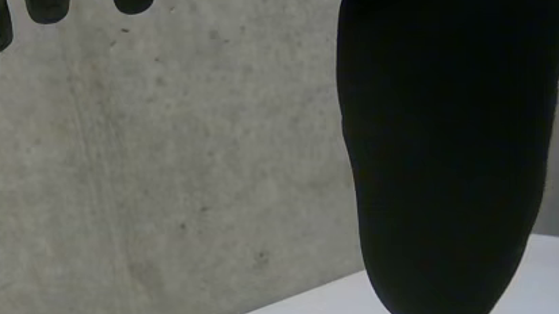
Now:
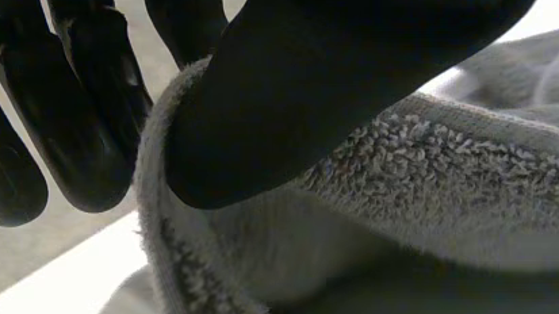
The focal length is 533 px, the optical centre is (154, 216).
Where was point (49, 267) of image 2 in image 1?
out of view
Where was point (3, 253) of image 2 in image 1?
out of view
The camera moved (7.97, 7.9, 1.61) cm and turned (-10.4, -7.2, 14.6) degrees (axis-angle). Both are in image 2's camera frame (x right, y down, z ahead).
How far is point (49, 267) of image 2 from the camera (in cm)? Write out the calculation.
Same point in image 1: out of view, so can't triangulate
Estimated depth: about 69.7 cm
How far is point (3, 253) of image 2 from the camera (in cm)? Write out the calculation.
Same point in image 1: out of view, so can't triangulate
Estimated depth: about 69.7 cm
